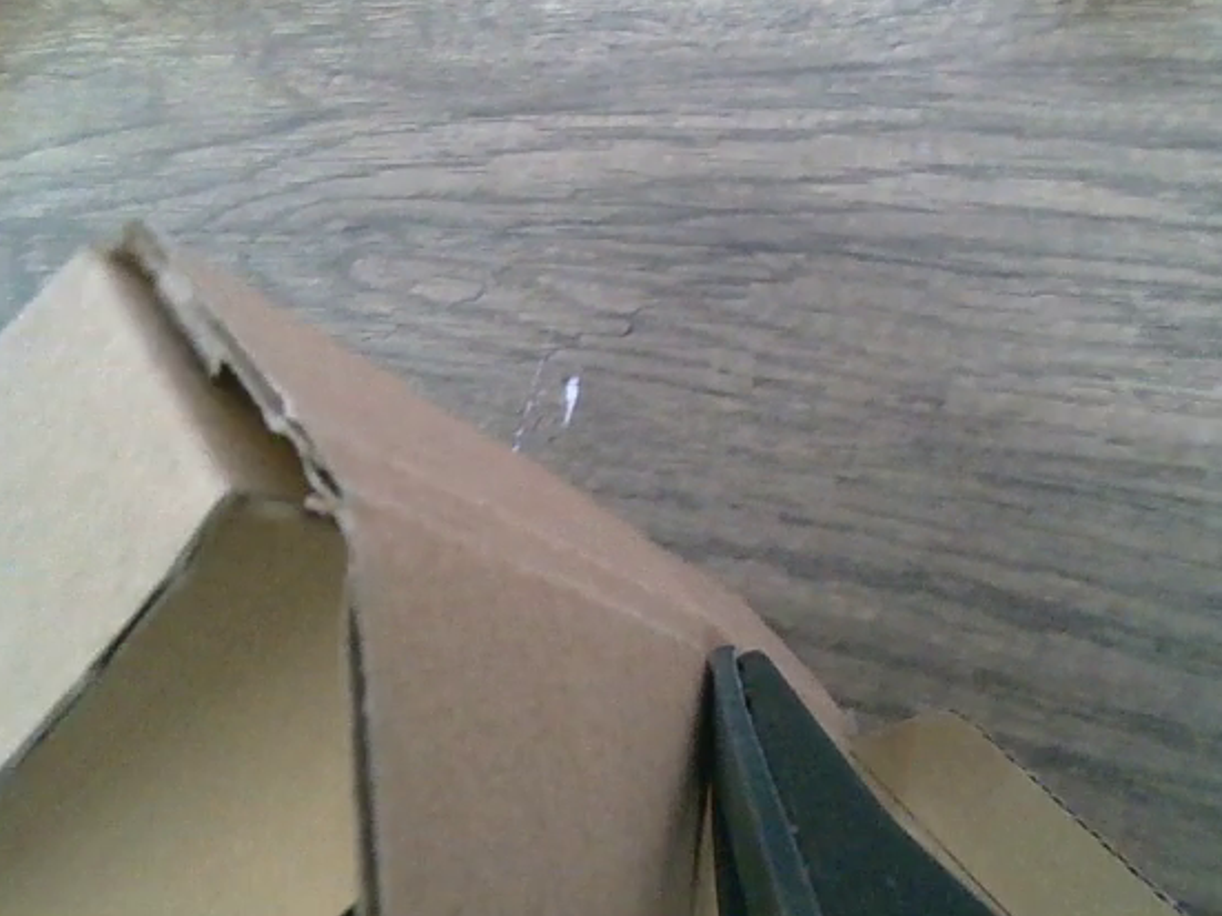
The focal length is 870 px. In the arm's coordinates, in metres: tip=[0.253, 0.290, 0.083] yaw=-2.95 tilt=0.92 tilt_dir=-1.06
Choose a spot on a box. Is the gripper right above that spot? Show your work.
Box: pixel (391, 750)
Going straight down, the gripper lands at: (664, 707)
Error right in the picture ≈ 0.005 m (measured parallel to the ground, though from here the point appears left of the landing spot)
Error up in the picture ≈ -0.006 m
Picture right, in the arm's axes = (cos(yaw), sin(yaw)) = (cos(-2.95), sin(-2.95)) = (-0.982, -0.190)
Picture up, in the arm's axes = (-sin(yaw), cos(yaw)) = (0.190, -0.982)
Move = error right × picture right + error up × picture up = 0.005 × (-0.982, -0.190) + (-0.006) × (0.190, -0.982) = (-0.006, 0.005) m
Goal = tip + move = (0.253, 0.290) + (-0.006, 0.005) = (0.247, 0.295) m
Distance to move = √((-0.006)² + 0.005²) = 0.008 m
Lined up (within 0.02 m)? 0.008 < 0.02, so yes
